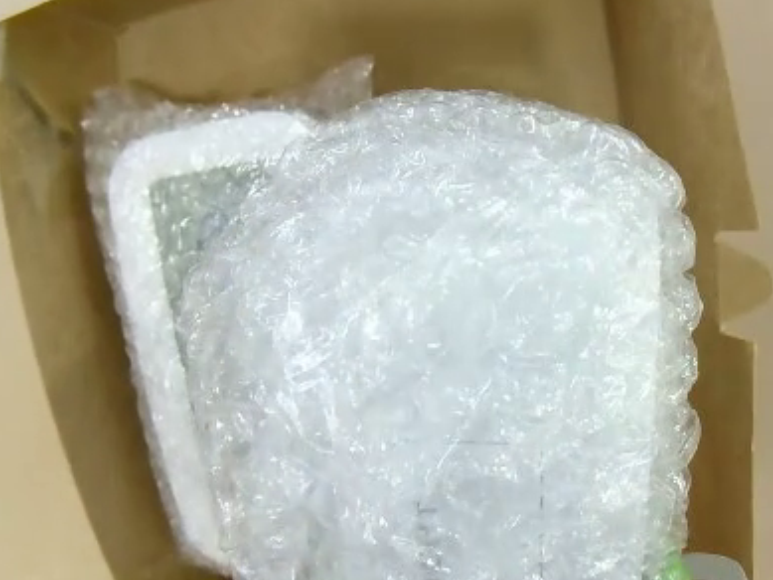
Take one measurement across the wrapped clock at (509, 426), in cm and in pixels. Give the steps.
True span ≈ 8.5 cm
Opposite edges: (201, 426), (690, 426)
Span in the image = 690 - 201 = 489 px
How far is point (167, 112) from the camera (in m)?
0.18
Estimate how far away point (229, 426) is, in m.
0.12
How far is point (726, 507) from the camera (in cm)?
20.4
